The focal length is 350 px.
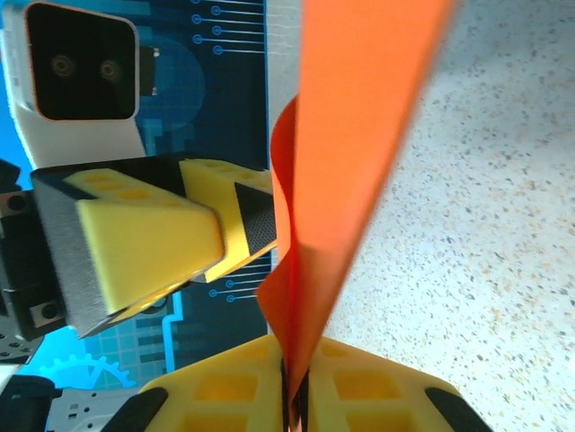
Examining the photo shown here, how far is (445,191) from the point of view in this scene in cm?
23.5

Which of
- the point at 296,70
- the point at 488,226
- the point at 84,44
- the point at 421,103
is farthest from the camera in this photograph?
the point at 296,70

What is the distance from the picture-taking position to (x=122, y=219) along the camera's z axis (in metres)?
0.098

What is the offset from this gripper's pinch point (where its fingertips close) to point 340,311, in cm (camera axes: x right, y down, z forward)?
(6.0, 7.4, 32.3)

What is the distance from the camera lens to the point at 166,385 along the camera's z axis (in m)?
0.064

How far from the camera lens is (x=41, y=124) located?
0.145 meters

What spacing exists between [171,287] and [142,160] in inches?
3.18

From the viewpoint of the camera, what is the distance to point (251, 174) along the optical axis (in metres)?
0.148

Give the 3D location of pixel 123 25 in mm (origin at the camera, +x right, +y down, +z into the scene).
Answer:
(-71, -83, 149)

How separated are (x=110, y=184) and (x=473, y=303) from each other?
211 millimetres

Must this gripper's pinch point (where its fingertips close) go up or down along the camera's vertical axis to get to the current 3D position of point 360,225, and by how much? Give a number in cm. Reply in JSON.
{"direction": "up", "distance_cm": 3.4}

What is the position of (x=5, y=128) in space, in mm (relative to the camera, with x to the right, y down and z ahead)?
(-501, -162, 616)

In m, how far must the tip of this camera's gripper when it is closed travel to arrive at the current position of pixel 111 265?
0.056

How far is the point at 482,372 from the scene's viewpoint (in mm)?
213

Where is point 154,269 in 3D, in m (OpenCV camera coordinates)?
(-0.039, 0.014, 0.101)

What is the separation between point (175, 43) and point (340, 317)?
600mm

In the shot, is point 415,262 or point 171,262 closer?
point 171,262

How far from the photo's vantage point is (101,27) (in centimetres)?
14.4

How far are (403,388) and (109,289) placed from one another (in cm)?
8.2

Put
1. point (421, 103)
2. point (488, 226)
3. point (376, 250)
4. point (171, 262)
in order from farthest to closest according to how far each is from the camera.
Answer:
point (376, 250) → point (421, 103) → point (488, 226) → point (171, 262)

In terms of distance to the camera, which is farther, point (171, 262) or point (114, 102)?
point (114, 102)

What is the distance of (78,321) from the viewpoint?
0.384 feet

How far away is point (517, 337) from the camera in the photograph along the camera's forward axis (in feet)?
0.617

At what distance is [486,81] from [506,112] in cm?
2.4

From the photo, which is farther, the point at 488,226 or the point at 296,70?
the point at 296,70

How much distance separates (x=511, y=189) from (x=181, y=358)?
2.595ft

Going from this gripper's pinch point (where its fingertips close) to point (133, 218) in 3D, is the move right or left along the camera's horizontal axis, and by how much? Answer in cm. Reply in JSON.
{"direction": "left", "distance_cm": 4.5}
